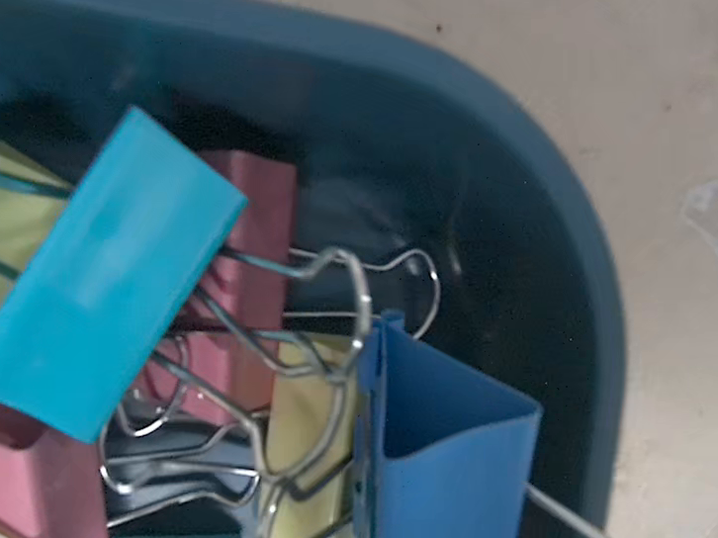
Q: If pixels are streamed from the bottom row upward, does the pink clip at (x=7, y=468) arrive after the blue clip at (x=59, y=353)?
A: No.
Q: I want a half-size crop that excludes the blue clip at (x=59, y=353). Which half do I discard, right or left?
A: Left.
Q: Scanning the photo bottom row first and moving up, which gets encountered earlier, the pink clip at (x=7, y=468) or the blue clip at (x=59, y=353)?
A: The pink clip.
